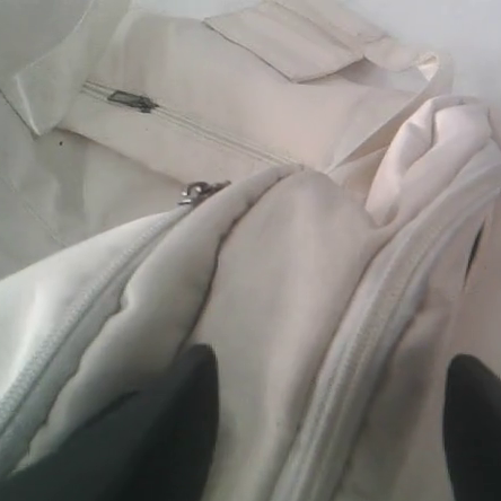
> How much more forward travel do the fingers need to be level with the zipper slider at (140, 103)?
About 259 mm.
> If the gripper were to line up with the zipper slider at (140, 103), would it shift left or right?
Left.
